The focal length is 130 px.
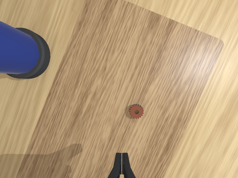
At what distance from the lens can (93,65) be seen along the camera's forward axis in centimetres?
24.6

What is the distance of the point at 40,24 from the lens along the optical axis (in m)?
0.25

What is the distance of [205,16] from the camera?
0.767ft

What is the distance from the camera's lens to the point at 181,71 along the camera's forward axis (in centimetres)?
24.0

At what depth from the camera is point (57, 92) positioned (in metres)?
0.25

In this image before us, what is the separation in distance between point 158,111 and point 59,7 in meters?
0.27

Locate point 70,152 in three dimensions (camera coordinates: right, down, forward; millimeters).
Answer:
(-95, 124, 256)

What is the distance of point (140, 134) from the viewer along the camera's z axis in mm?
248

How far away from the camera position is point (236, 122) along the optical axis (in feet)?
0.79

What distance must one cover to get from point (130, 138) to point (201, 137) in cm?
13.2

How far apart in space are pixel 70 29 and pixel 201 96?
276 mm

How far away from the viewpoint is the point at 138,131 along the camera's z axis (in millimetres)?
248

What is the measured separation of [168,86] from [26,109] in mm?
275

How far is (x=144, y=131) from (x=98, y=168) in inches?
4.52

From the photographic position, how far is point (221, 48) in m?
0.23

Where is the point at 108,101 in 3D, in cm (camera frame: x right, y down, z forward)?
(-2.0, 2.4, 24.8)

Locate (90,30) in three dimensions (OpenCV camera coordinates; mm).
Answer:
(-53, -108, 244)
